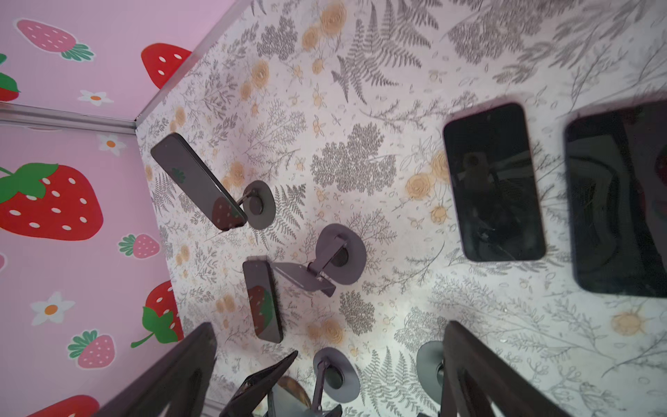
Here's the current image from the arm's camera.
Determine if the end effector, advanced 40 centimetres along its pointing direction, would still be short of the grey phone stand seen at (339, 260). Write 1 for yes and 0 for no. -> 0
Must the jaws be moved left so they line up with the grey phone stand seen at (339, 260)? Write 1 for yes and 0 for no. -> 0
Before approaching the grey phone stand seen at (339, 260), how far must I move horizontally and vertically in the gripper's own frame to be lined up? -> right 1.3 centimetres, then down 13.5 centimetres
